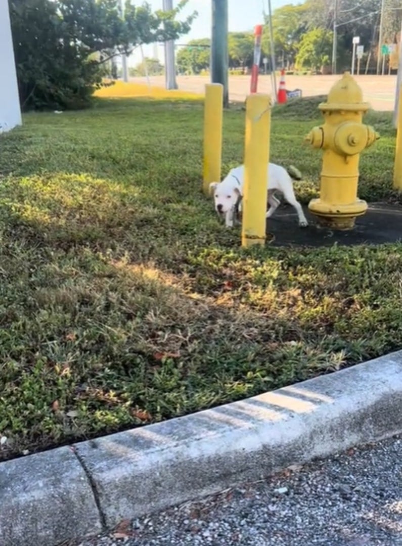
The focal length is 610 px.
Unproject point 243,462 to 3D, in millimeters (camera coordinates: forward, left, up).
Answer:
(1922, -135, -603)

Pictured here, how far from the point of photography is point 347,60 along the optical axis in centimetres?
4372

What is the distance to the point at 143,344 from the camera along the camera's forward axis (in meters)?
2.47

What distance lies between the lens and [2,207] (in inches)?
167

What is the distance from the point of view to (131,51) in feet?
64.6

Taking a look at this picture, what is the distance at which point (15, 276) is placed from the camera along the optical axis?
3162 millimetres

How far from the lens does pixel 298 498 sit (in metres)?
1.86

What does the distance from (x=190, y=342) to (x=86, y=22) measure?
56.8 ft

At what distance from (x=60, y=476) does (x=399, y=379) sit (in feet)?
4.14

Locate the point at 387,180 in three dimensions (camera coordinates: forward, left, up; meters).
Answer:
(5.67, -1.74, 0.87)

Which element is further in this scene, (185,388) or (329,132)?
(329,132)

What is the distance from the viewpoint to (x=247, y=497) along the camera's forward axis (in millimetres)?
1871

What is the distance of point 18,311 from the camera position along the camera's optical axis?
2725 millimetres

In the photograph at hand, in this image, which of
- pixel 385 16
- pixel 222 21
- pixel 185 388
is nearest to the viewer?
pixel 185 388

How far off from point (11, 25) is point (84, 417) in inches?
666

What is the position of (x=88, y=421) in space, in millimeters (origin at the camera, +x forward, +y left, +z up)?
(2010, 373, -493)

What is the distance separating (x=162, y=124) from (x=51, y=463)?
10675 millimetres

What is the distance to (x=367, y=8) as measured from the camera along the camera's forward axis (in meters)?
44.6

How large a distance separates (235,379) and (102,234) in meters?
1.82

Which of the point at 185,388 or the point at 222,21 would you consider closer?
the point at 185,388

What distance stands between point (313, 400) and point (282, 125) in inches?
391

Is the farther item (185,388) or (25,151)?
(25,151)

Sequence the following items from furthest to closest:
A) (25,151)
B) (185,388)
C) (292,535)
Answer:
1. (25,151)
2. (185,388)
3. (292,535)
